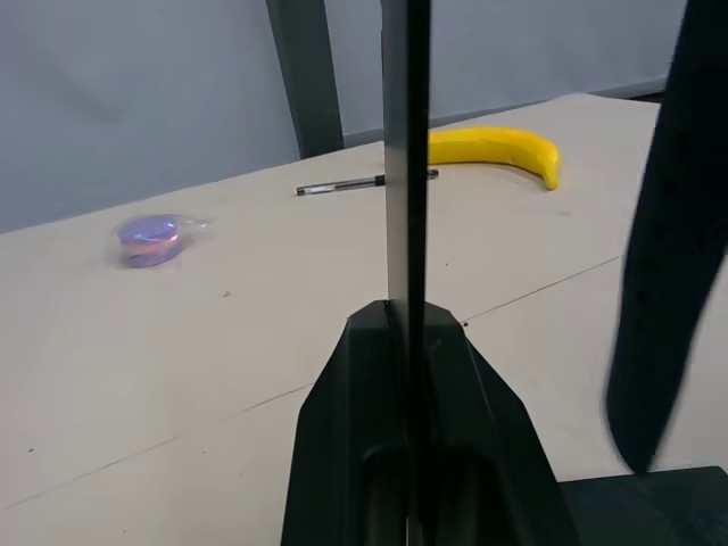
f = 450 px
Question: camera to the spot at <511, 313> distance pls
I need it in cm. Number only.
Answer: 27.7

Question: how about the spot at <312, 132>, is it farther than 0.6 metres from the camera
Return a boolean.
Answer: true

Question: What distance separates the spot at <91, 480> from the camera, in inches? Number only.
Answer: 8.0

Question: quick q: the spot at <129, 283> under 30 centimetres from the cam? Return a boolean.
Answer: false

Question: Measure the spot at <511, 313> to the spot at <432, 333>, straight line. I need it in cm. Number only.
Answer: 21.9

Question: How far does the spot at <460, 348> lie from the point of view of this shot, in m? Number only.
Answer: 0.072

